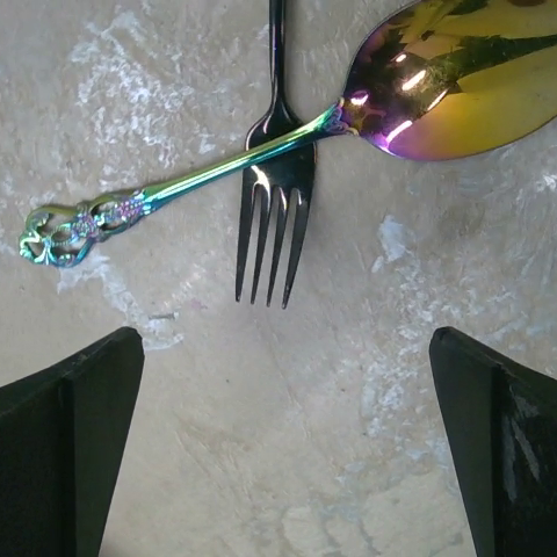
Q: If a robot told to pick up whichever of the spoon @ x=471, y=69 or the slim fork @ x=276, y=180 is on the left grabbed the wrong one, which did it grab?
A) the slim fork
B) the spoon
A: B
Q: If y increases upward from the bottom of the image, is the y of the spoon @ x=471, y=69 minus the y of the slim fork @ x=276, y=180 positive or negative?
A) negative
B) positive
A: B
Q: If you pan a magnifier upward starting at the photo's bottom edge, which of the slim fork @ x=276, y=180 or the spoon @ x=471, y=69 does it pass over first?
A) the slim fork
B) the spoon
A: A
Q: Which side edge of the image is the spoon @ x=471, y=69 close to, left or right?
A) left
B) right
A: B
